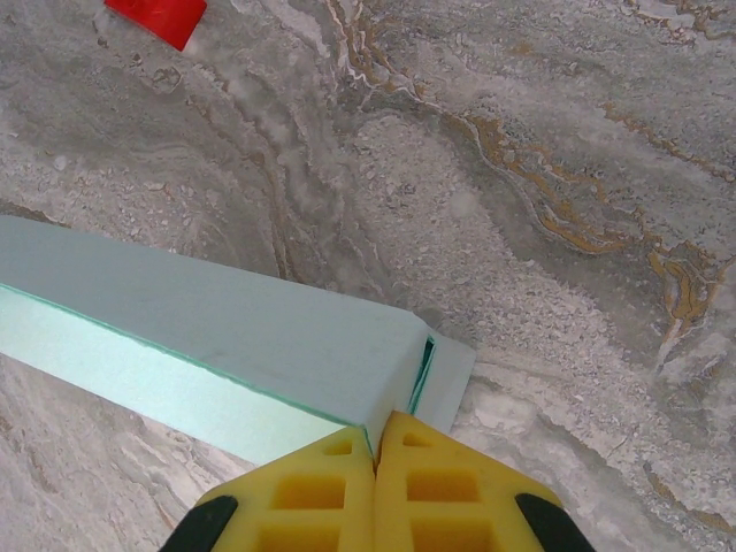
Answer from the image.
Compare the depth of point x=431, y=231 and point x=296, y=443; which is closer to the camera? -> Point x=296, y=443 is nearer the lens.
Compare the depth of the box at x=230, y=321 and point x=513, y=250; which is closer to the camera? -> The box at x=230, y=321 is nearer the lens.
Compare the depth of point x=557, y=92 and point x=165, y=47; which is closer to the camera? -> Point x=557, y=92 is nearer the lens.
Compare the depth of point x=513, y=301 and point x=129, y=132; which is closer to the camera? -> Point x=513, y=301 is nearer the lens.
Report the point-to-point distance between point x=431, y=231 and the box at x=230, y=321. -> My estimate is 121 mm.
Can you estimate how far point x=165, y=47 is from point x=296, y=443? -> Best guess: 273 mm.
